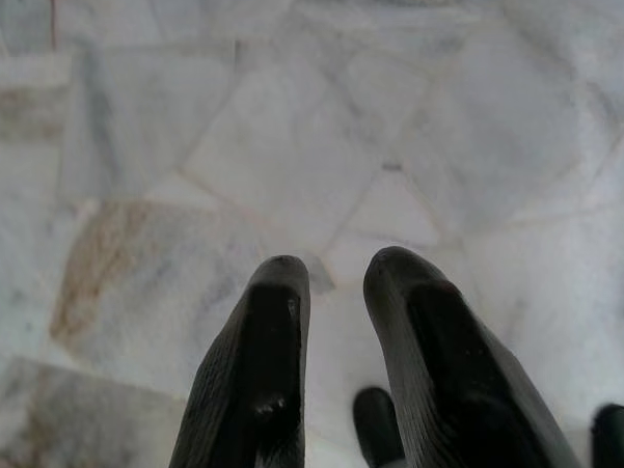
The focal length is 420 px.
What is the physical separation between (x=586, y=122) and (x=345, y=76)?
0.431 meters

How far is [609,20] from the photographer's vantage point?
78.5cm

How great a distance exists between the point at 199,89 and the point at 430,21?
0.469 metres

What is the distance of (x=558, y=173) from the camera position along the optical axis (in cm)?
70.8

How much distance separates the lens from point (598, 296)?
0.657 m

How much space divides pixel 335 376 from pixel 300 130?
44.1cm

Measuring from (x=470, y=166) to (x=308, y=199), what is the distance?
287mm

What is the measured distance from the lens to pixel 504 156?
2.380 feet

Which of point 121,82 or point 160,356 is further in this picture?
point 121,82

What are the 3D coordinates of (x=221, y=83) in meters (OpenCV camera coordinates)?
(-0.178, -0.296, 0.821)

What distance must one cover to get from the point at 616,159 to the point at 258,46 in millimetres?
676

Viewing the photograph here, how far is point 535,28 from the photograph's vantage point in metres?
0.797

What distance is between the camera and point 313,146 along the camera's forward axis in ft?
2.530

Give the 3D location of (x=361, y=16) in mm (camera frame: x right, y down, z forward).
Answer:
(97, -429, 825)

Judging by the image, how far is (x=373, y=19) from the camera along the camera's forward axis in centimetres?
82.2

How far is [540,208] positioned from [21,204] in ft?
3.177

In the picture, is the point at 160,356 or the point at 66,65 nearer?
the point at 160,356

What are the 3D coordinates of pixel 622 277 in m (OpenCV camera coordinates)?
(0.488, 0.069, 0.660)

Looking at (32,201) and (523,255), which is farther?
(32,201)

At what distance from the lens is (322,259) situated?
720 mm

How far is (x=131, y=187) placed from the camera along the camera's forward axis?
80.0 cm
